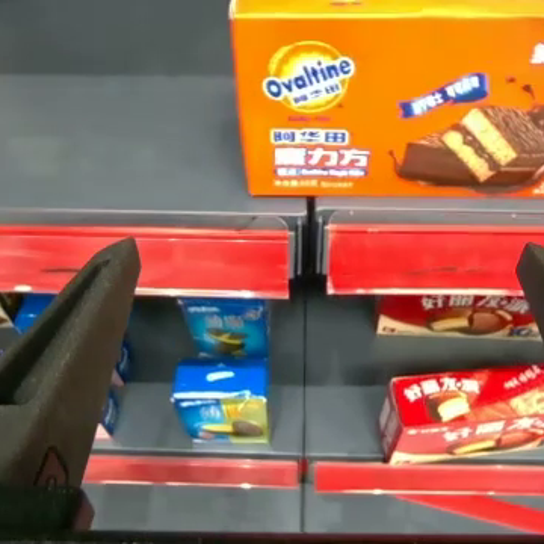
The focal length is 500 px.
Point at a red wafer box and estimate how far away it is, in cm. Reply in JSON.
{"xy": [472, 413], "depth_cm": 52.5}
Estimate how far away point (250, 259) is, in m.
0.286
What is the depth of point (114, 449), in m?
0.613
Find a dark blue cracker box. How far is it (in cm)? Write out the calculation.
Position in the image: (219, 386)
Endpoints: (173, 401), (266, 401)
Apparent size = 266 − 173 = 93 px
Real size ≈ 10.0 cm
Distance = focal length × real size / apparent size = 500 × 10.0 / 93 = 53.8 cm
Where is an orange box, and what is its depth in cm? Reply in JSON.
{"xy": [414, 97], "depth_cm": 23.6}
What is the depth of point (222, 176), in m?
0.298
